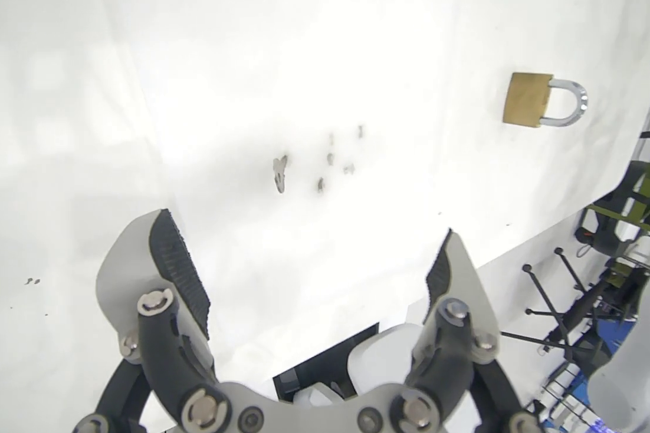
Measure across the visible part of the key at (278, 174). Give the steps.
Physical span ≈ 2.1 cm
Edge pixels: (277, 190), (281, 157)
Span in pixels = √((281 − 277)² + (190 − 157)²) = 33 px
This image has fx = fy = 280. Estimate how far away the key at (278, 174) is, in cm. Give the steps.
Distance from the camera = focal length × physical span / span in pixels = 280 × 2.1 / 33 = 17.8 cm
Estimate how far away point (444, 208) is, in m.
0.28
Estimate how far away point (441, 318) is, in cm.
8.6
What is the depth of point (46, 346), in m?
0.16
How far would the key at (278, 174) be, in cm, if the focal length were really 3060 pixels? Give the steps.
Distance from the camera = focal length × physical span / span in pixels = 3060 × 2.1 / 33 = 194.7 cm
